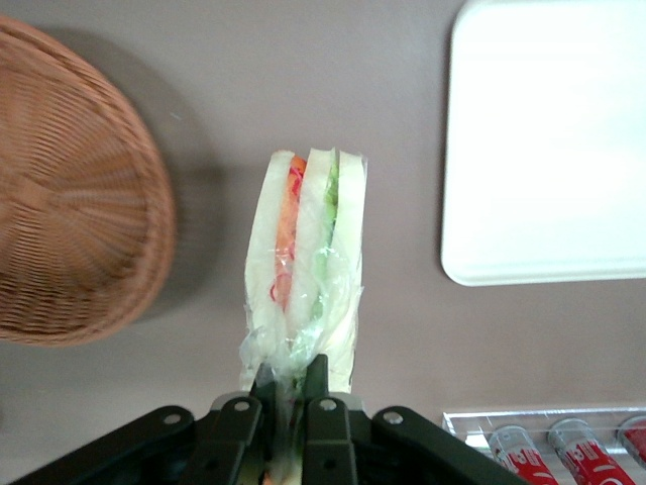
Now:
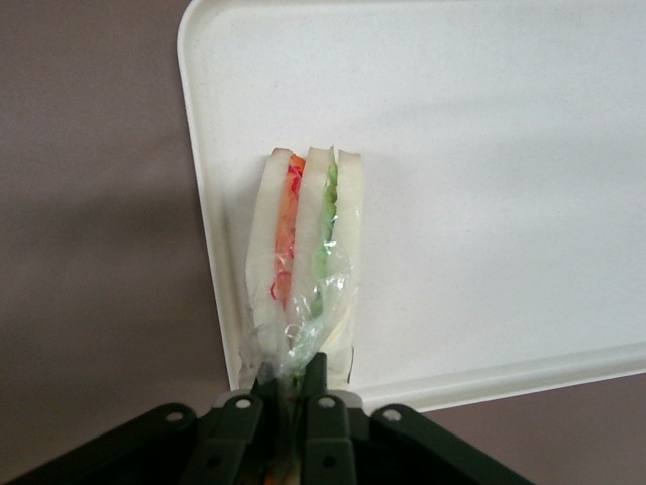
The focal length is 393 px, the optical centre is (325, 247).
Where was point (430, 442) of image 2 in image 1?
on the gripper
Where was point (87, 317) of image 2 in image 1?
hidden
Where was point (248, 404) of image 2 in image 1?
on the gripper
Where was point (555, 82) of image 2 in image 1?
out of view
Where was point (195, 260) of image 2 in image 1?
[431, 165]
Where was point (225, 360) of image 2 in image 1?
[437, 232]
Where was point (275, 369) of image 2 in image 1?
moved
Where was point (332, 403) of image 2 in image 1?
on the gripper
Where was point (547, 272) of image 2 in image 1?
out of view
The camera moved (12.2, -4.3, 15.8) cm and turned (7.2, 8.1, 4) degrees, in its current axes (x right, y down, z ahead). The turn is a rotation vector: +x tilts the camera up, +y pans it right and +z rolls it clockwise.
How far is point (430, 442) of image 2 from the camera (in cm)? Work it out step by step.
In image 1: it moves with the camera, so can't triangulate
Depth ≈ 9.8 cm
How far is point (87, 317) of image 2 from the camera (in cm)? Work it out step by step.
In image 1: hidden, so can't triangulate
Depth ≈ 23.4 cm
